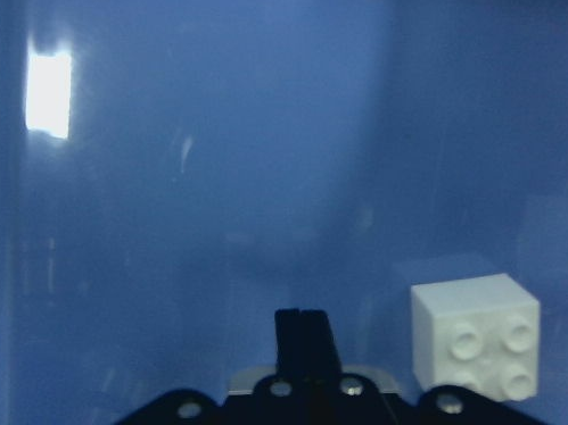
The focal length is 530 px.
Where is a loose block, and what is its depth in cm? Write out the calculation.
Position in the image: (475, 328)
Edge pixels: (412, 338), (538, 338)
Size in the image = 538 - 412 = 126 px
True size ≈ 3.8 cm
Depth = focal length · true size / size in the image = 530 · 3.8 / 126 = 16.0 cm
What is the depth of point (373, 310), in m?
0.185
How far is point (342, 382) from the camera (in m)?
0.114
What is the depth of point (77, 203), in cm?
16.4
